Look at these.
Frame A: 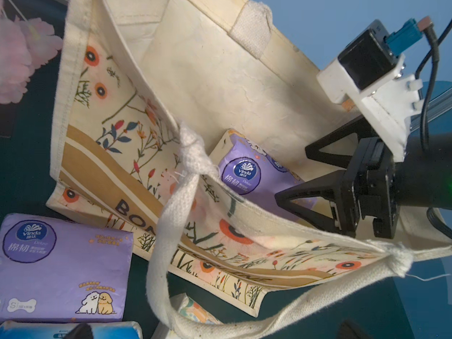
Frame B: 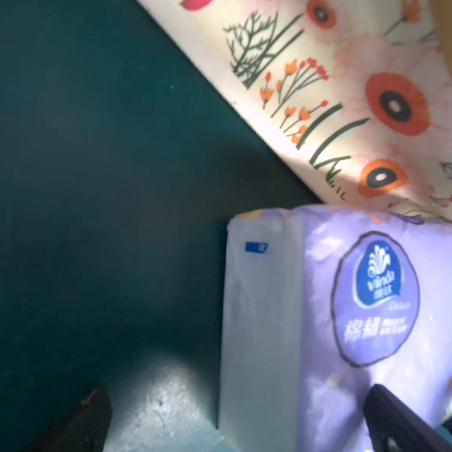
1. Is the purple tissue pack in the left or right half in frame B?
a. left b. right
b
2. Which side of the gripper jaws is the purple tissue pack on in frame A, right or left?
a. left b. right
a
